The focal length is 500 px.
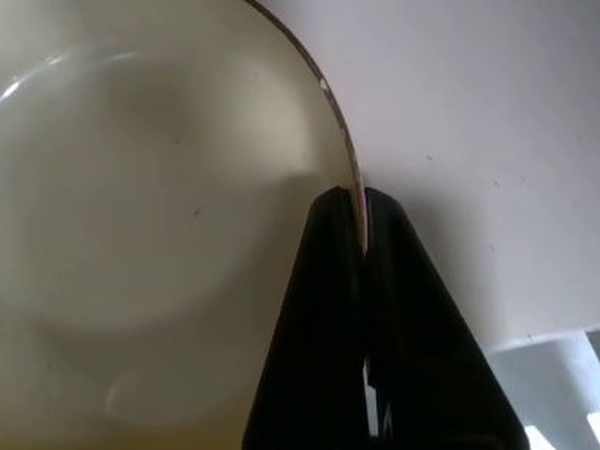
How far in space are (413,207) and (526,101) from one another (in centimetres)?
4.5

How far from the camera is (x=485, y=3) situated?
0.14 m

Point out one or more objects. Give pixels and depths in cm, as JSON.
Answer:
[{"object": "smaller cream bowl", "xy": [95, 233], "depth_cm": 15.0}]

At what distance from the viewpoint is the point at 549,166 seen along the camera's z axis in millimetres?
138

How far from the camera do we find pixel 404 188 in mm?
144

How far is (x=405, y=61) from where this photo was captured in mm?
145

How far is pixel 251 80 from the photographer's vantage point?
0.14 metres

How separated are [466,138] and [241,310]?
8.3 centimetres

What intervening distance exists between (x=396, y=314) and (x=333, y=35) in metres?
0.10

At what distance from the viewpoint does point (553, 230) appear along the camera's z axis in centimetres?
13.6

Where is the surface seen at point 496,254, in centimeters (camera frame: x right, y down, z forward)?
(5.6, 0.8, 13.9)

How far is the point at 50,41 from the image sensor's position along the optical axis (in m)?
0.14

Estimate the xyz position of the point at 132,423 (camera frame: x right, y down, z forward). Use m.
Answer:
(-0.048, 0.057, 0.144)

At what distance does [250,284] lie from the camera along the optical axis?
14.4 cm

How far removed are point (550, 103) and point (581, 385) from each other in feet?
1.53
